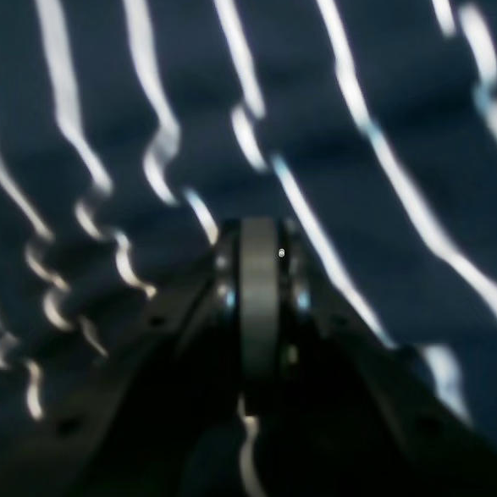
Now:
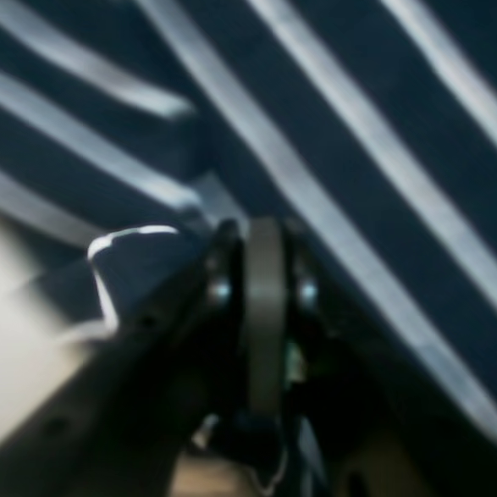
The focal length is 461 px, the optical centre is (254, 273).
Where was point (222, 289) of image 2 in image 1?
on the gripper
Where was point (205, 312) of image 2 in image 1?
on the gripper
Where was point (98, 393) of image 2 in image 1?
on the gripper
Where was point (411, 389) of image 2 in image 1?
on the gripper
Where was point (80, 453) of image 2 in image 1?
on the gripper
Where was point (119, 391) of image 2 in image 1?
on the gripper
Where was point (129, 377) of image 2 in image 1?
on the gripper
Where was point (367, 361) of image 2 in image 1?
on the gripper
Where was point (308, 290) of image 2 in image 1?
on the gripper
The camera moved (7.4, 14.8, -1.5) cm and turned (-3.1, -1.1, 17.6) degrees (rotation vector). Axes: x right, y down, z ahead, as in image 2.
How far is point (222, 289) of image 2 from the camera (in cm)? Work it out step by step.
Same point in image 1: it moves with the camera, so can't triangulate
Estimated depth ≈ 9.3 cm
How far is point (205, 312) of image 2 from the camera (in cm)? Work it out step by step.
Same point in image 1: it moves with the camera, so can't triangulate
Estimated depth ≈ 8.8 cm
